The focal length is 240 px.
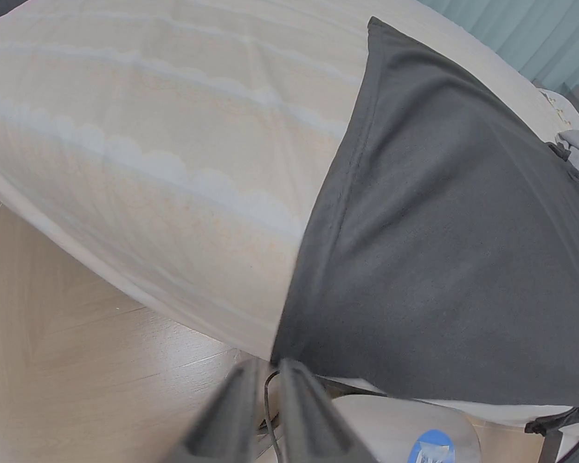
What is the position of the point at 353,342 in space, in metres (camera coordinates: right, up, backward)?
(0.032, -0.054, -0.111)

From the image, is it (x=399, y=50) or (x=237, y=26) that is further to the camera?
(x=399, y=50)

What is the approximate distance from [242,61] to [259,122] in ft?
0.240

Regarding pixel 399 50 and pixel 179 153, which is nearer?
pixel 179 153

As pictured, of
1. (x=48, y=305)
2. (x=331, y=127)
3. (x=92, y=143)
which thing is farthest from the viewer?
(x=48, y=305)

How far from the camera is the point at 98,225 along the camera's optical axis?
0.122 metres

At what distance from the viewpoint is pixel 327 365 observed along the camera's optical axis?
11.2 centimetres

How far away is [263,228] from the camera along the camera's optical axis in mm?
113

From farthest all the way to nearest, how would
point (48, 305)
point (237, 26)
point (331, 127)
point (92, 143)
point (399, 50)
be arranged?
point (48, 305) → point (399, 50) → point (237, 26) → point (331, 127) → point (92, 143)

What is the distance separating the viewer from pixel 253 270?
115 millimetres

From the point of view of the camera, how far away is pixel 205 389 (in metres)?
0.405

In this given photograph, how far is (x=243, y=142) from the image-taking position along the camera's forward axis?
125mm

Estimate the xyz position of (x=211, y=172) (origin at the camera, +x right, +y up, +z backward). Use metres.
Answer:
(-0.038, 0.029, -0.114)

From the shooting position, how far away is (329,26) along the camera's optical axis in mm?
235

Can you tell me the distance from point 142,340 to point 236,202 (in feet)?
1.515

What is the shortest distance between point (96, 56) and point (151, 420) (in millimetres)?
565

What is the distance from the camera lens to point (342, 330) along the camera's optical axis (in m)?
0.109

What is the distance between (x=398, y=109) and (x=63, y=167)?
242 mm

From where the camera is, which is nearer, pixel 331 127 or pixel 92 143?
pixel 92 143

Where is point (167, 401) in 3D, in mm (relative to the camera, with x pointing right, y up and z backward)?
(-234, -333, -371)

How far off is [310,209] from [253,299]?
5.5 centimetres

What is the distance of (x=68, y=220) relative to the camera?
135mm

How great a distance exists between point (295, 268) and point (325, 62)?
0.183 meters
